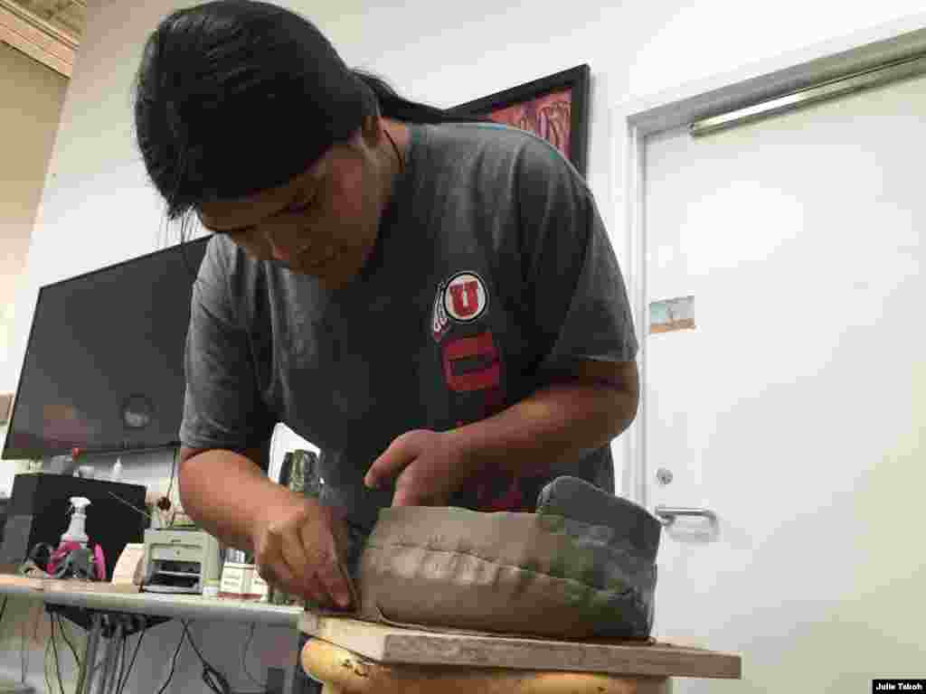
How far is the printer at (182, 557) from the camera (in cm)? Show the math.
Edge pixels: (143, 559), (222, 559)
Physical span ≈ 21.5 cm
Apparent span = 222 − 143 = 79 px
Focal length ≈ 810 px
Depth = focal length × physical span / apparent span = 810 × 21.5 / 79 = 220.4 cm
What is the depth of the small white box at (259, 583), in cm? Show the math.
Edge pixels: (255, 568), (252, 599)
Physical span ≈ 7.6 cm
Apparent span = √((255 − 252)² + (599 − 568)²) = 31 px
Depth = focal length × physical span / apparent span = 810 × 7.6 / 31 = 198.6 cm
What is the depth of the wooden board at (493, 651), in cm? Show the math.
Edge pixels: (304, 634), (740, 670)
Physical span ≈ 28.7 cm
Apparent span = √((740 − 304)² + (670 − 634)²) = 437 px
Depth = focal length × physical span / apparent span = 810 × 28.7 / 437 = 53.2 cm
